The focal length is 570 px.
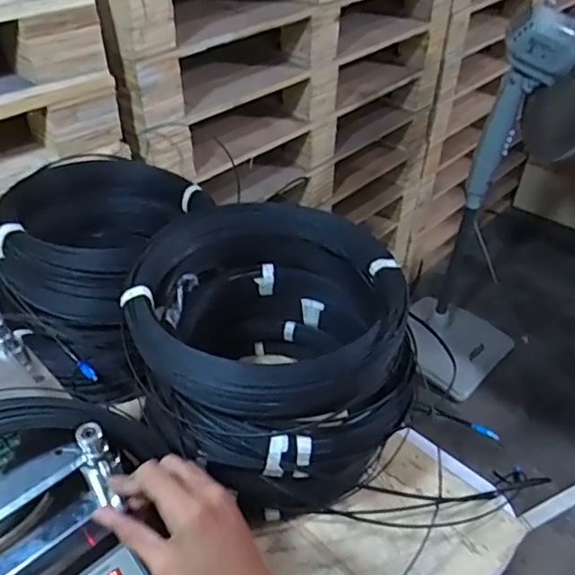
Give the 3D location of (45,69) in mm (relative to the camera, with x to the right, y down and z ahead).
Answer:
(-366, -325, 887)

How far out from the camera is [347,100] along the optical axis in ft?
5.026

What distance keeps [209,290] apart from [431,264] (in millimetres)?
1684

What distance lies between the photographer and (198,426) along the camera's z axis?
582mm

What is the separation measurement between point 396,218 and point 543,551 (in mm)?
1076

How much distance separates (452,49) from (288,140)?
606 mm

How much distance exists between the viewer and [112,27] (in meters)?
0.964

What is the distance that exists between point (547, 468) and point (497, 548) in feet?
3.951

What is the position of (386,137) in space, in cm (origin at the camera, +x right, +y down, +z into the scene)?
(28.5, -42.7, 170.7)

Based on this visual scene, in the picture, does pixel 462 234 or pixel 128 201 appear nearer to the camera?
pixel 128 201

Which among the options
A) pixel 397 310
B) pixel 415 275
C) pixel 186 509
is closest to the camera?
pixel 186 509

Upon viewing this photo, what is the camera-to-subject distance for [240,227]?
2.561 ft

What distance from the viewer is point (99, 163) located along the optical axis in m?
0.927

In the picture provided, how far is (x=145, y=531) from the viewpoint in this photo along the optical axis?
0.388m

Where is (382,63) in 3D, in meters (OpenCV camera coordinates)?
(0.254, -0.598, 1.615)

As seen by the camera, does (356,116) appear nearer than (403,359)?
No

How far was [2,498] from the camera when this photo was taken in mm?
418

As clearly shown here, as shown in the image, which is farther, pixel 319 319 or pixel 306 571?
pixel 319 319

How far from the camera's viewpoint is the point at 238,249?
0.792m

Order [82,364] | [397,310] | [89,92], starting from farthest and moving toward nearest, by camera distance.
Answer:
[89,92]
[82,364]
[397,310]

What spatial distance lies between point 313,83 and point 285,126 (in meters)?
0.111

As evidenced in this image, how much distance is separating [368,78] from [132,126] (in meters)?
0.739

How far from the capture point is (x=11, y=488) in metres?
0.423
